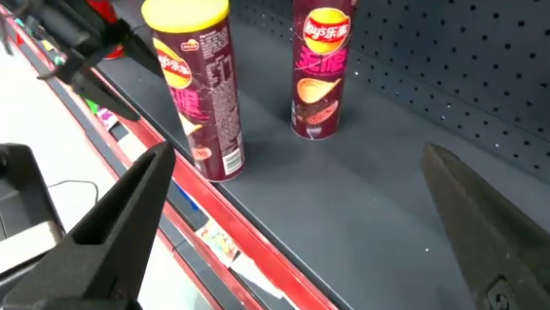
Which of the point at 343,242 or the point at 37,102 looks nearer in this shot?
the point at 343,242

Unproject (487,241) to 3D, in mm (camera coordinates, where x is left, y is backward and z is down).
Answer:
(-55, -84, 22)

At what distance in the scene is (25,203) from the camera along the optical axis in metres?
0.489

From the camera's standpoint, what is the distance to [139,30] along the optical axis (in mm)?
671

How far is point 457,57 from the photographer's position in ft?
1.328

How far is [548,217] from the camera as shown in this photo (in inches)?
14.53

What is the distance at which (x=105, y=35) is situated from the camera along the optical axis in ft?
1.262

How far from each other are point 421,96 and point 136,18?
1.999ft

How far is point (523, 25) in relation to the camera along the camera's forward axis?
0.342 metres

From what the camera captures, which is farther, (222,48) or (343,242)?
(343,242)

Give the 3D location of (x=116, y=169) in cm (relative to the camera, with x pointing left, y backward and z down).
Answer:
(74.1, -150.2, 6.7)

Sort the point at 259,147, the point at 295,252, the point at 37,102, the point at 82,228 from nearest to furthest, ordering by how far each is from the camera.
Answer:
the point at 82,228 < the point at 295,252 < the point at 259,147 < the point at 37,102

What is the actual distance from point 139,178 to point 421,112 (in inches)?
18.43

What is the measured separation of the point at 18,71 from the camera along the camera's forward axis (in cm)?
205.8

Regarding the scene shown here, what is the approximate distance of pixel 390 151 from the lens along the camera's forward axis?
1.435ft

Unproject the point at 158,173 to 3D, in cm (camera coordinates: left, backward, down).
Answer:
(3.8, -10.5, 0.6)

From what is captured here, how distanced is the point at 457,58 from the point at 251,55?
340 millimetres

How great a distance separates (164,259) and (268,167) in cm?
104.4

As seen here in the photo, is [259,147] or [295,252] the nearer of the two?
[295,252]

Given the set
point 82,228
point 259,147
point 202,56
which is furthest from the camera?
point 259,147

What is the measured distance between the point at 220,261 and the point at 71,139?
1.348 meters

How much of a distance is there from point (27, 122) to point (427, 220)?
211.1 centimetres

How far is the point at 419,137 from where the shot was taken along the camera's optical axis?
45.4 centimetres
